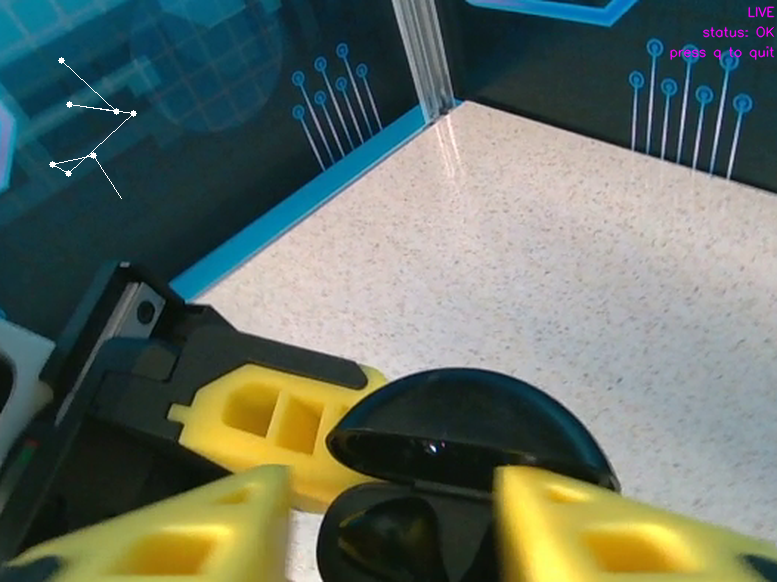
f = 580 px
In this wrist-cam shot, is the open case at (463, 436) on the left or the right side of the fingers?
Right
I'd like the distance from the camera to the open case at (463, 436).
3.5 in
